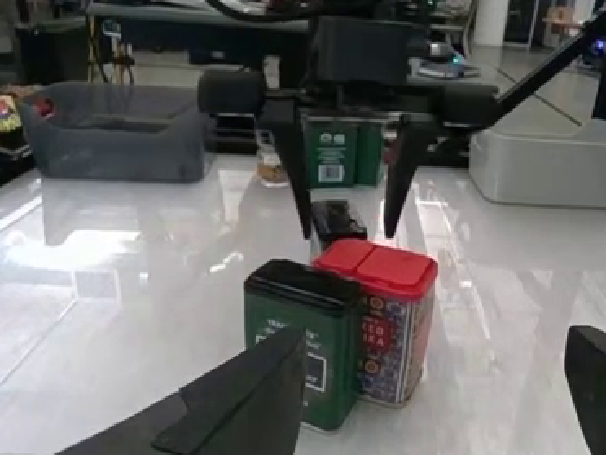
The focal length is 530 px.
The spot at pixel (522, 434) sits 283 mm from the camera.
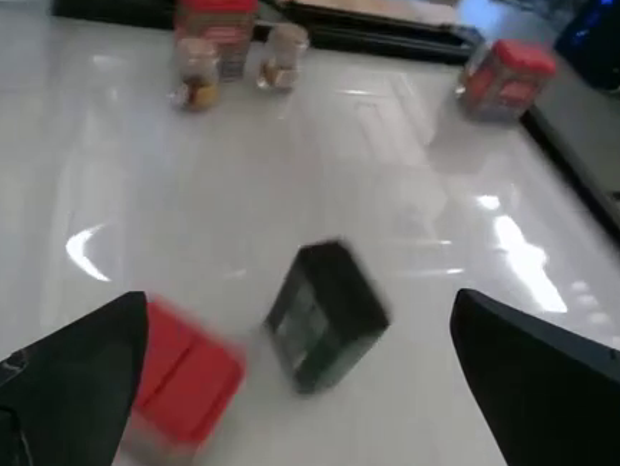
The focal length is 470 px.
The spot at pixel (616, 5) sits 2740 mm from the camera.
